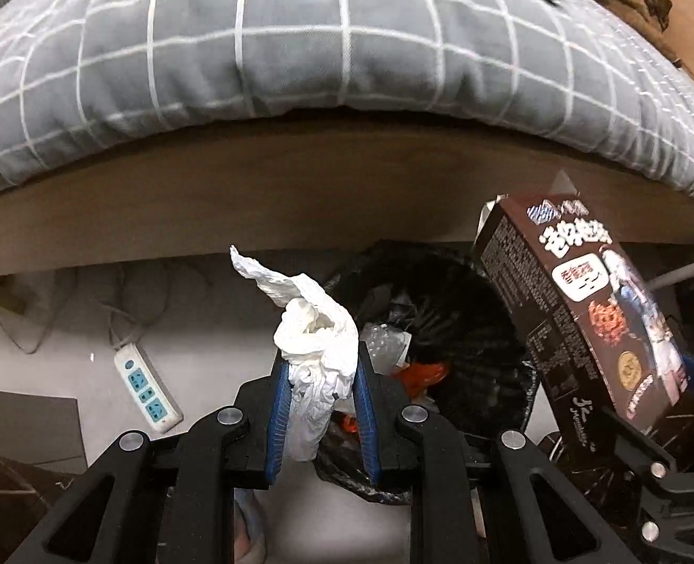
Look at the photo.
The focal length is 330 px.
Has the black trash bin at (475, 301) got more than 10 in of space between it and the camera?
yes
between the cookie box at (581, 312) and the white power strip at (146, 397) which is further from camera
The white power strip, it's more distant.
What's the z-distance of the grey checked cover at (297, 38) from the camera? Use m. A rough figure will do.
It's 0.11 m away.
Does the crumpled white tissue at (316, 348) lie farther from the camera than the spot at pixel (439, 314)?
no
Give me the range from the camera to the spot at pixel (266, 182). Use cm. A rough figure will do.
That's 23 cm.
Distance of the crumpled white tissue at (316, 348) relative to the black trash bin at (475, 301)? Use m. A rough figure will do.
They're about 0.33 m apart.
